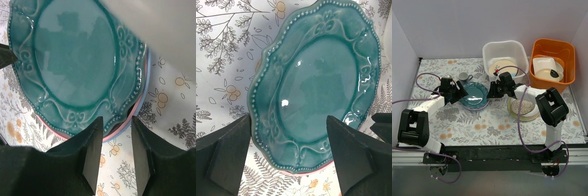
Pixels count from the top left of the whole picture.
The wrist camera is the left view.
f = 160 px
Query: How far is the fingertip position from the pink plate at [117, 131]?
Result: About 1.0 in straight-line.
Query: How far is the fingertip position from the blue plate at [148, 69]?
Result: About 2.1 in straight-line.
